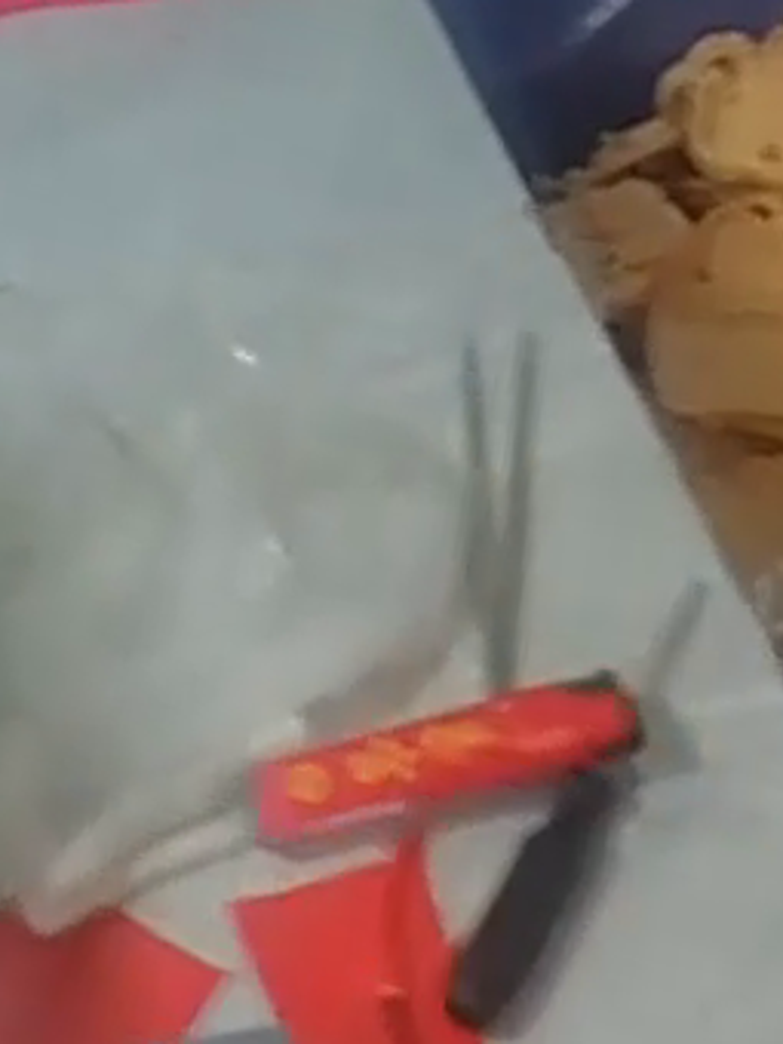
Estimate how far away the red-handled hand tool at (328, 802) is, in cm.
35.7
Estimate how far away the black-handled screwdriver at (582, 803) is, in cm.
36.6
